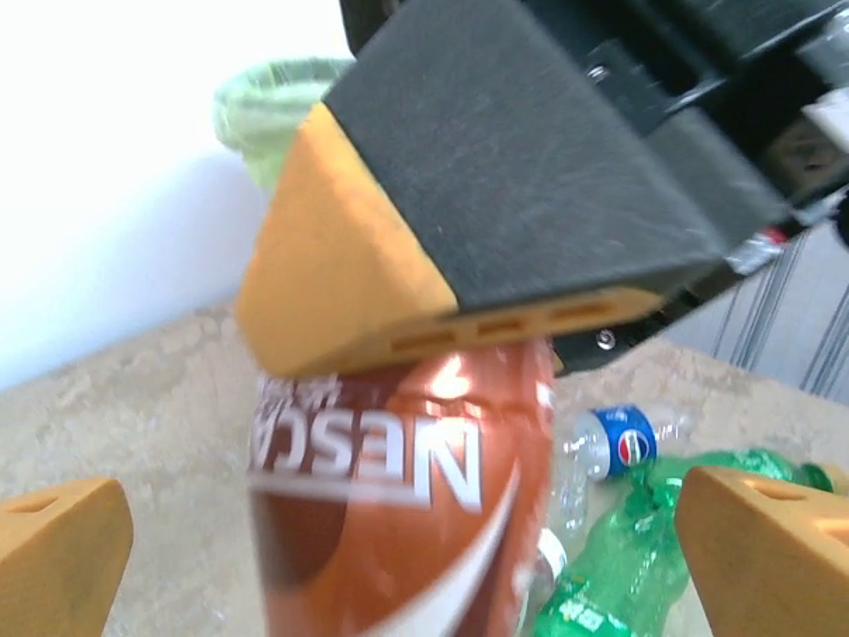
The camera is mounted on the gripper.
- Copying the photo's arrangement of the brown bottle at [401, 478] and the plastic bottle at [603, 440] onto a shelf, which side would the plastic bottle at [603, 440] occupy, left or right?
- Right.
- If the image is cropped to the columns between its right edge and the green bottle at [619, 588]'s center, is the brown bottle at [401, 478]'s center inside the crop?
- No.
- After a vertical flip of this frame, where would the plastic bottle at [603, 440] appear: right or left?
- Right.
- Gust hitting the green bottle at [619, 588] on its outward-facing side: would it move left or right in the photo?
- Left.
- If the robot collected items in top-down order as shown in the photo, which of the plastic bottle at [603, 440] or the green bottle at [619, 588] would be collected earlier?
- The plastic bottle.
